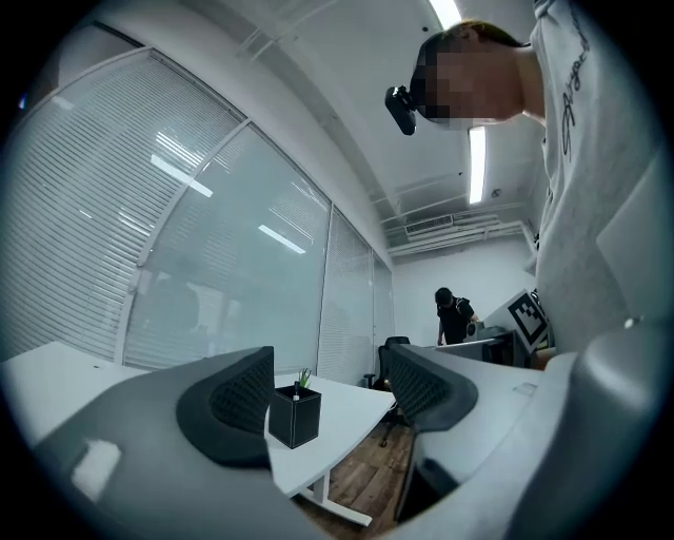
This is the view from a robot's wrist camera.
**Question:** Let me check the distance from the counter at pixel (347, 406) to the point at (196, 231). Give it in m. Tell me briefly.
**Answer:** About 0.939 metres, straight-line.

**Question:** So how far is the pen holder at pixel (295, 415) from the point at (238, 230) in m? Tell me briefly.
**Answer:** Around 0.835 metres, point to point.

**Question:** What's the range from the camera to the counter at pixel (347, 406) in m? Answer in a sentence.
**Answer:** I'd say 0.457 metres.

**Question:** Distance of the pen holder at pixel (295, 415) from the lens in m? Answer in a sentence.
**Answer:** Its depth is about 0.257 metres.

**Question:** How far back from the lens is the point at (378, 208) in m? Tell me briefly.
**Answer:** 3.116 metres or so.

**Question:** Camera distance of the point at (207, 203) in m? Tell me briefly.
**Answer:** Maybe 0.614 metres.

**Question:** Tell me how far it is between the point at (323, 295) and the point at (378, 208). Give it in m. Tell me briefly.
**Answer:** Close to 2.568 metres.

